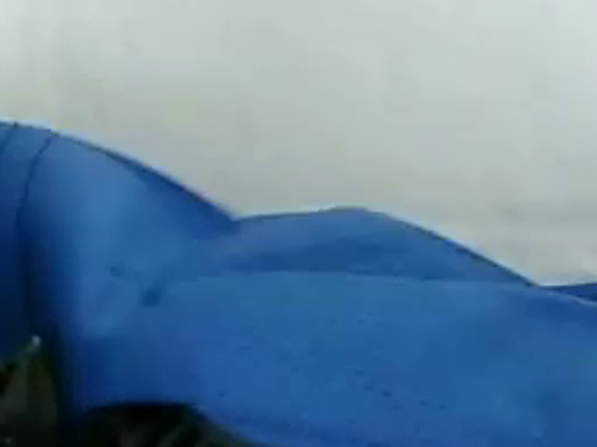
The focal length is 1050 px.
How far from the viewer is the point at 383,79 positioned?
0.669 feet

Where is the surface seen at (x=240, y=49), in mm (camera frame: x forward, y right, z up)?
(200, -11, 33)

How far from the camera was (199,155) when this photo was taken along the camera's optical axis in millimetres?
200

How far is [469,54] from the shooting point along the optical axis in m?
0.205

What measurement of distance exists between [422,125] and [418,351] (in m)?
0.062

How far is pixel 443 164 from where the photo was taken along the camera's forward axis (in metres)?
0.207

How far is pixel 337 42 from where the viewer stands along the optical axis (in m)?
0.202

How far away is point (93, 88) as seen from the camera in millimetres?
198

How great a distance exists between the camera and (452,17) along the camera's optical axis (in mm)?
204

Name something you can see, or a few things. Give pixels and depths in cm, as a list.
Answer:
- blue shirt [425, 404]: 15.5 cm

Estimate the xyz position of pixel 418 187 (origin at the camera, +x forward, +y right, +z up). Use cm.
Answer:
(20.6, 2.2, 0.7)

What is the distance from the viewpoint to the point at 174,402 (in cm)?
12.9
